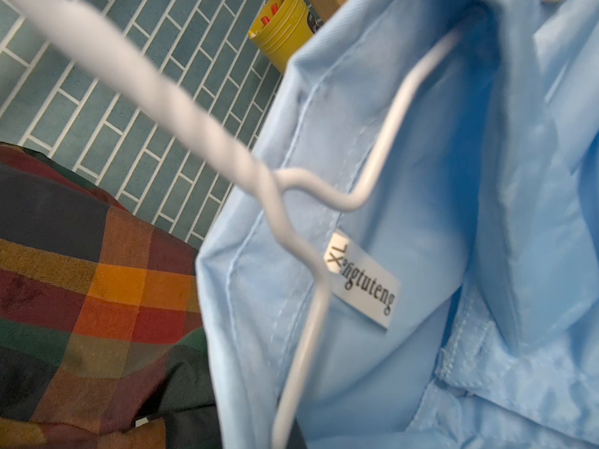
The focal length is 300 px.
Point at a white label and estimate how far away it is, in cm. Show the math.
Pixel: (365, 285)
Edge pixels: (343, 301), (376, 262)
Apparent span = sqrt((376 - 343)^2 + (301 - 262)^2) = 51 px
Physical span: about 1.5 cm
Depth = focal length * physical span / apparent span = 300 * 1.5 / 51 = 8.8 cm
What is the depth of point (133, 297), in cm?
28.9
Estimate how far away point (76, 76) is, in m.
0.538
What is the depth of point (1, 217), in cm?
26.4
